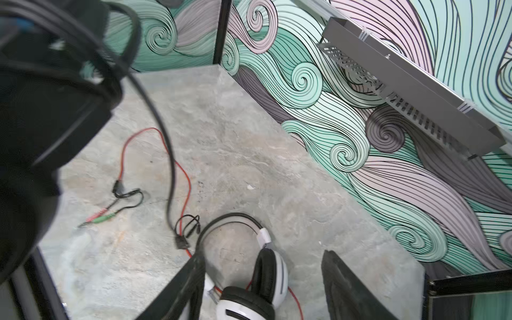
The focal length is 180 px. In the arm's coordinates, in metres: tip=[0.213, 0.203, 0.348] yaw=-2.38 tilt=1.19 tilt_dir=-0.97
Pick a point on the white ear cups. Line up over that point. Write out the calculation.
White ear cups: at (279, 274)
Going straight down, the gripper lands at: (194, 303)
Gap right in the image ≈ 0.134 m
Gap up in the image ≈ 0.037 m
Image right, in the arm's axes = (cos(yaw), sin(yaw)) = (cos(-2.38), sin(-2.38)) = (-0.724, -0.690)
Image up, in the arm's axes = (-sin(yaw), cos(yaw)) = (0.690, -0.724)
Move = gap right × image right + gap up × image up = 0.134 × (-0.724, -0.690) + 0.037 × (0.690, -0.724) = (-0.071, -0.119) m
Goal = tip + move = (0.213, 0.203) + (-0.071, -0.119) = (0.142, 0.084) m
Distance to move = √((-0.071)² + (-0.119)²) = 0.139 m
Lined up already (within 0.02 m)? 0.139 ≥ 0.02, so no
